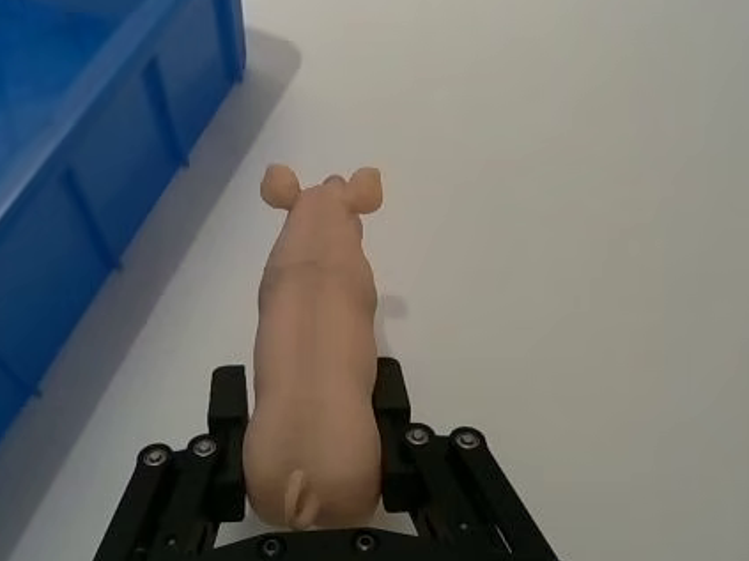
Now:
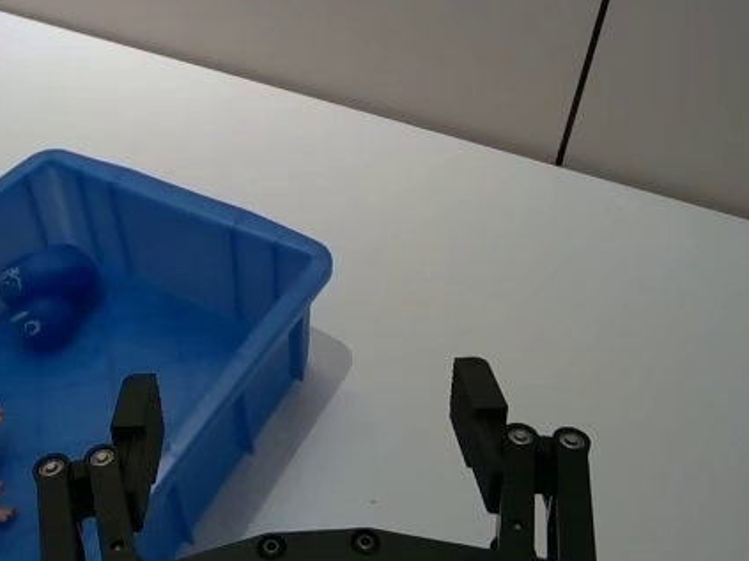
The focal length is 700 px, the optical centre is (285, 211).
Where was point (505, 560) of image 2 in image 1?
on the gripper
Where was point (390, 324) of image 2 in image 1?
[344, 15]
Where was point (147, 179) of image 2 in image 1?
out of view
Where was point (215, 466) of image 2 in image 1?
[136, 173]
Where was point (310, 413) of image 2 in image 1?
[255, 117]
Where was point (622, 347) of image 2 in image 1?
[624, 10]
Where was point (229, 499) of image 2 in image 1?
[164, 219]
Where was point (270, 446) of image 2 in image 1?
[209, 158]
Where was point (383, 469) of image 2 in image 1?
[349, 166]
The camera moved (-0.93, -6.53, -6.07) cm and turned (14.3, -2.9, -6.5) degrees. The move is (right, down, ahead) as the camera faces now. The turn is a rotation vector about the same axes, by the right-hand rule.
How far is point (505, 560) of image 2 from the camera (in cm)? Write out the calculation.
In image 1: it moves with the camera, so can't triangulate
Estimated depth ≈ 10.5 cm
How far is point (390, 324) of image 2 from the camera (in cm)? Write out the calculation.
In image 1: (344, 15)
Lens distortion: small
Without the rotation = (344, 15) rotated by (-14.3, 2.9, 6.5) degrees = (389, 203)
Shift in y = 203 − 324 = -121 px
Pixels from centre = 203 − 211 = -8 px
Depth = (focal length × move down − pixels from centre × move ahead) / shift = (700 × (-6.53) − (-8) × (-6.07)) / (-121) = (-4571 − 48.56) / (-121) = -4619.56 / (-121) = 38.2 cm
